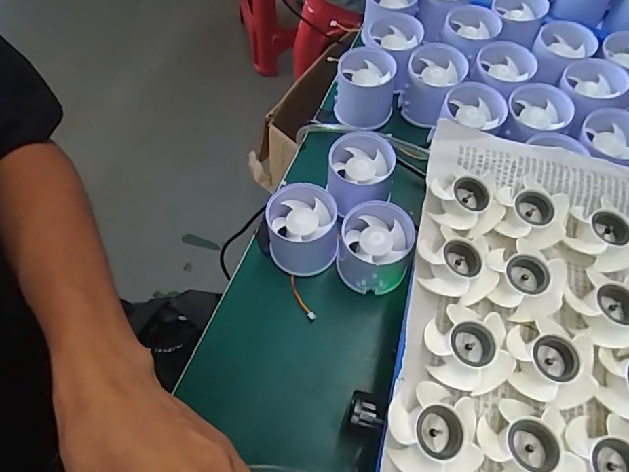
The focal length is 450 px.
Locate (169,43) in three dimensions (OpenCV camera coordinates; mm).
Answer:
(-634, -843, 1988)

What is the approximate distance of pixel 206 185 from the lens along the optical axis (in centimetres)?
222.3

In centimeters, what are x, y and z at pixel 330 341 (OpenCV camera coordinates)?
(1.2, 7.8, 33.0)

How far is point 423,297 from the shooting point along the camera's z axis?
0.244 metres

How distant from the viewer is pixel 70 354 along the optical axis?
24.9 centimetres

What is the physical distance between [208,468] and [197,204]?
2138 mm

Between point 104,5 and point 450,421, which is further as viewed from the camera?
point 104,5

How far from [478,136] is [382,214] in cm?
8.5

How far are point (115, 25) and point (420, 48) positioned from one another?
2.023 metres

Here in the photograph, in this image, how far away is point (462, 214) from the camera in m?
0.260

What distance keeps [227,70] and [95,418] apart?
192.7 cm

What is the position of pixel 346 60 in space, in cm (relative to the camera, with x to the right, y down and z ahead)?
(2.9, -16.1, 41.1)

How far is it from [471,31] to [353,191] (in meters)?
0.226

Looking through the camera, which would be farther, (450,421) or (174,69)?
(174,69)

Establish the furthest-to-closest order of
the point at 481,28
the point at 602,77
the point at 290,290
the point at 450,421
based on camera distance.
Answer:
1. the point at 481,28
2. the point at 602,77
3. the point at 290,290
4. the point at 450,421

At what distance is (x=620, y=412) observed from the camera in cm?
20.4

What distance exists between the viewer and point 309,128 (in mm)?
424

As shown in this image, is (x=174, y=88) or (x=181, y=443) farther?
(x=174, y=88)

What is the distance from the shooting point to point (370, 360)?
0.318 metres

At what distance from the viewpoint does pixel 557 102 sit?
0.377 m

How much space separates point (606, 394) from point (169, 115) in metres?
2.173

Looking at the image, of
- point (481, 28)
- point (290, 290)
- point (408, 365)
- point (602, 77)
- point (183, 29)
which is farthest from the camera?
point (183, 29)

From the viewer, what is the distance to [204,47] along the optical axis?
1.929 metres
